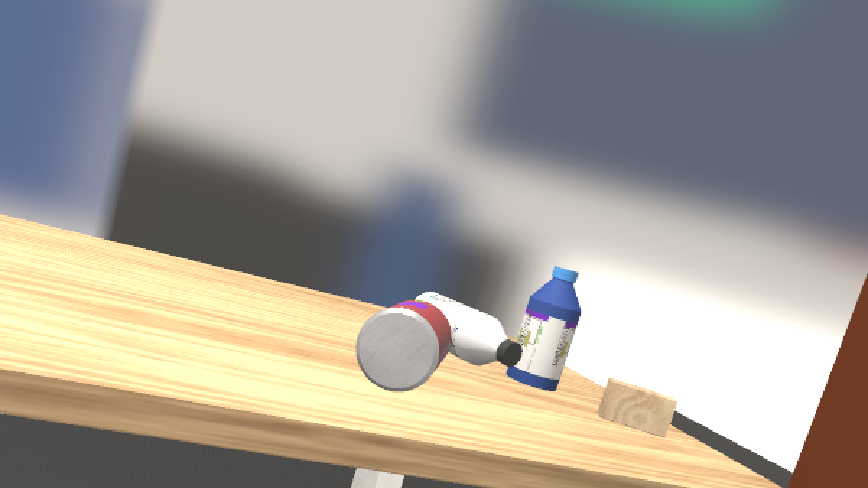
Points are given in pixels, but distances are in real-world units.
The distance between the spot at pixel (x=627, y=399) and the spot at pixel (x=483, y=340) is 174mm.
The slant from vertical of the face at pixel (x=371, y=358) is 0°.
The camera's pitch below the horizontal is 1°.
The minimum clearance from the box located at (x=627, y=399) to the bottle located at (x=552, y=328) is 65mm.
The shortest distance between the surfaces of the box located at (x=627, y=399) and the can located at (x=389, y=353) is 189mm.
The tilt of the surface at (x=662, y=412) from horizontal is 90°.
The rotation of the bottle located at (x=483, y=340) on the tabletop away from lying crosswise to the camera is 52°.
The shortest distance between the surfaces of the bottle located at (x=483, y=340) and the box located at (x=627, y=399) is 100mm.
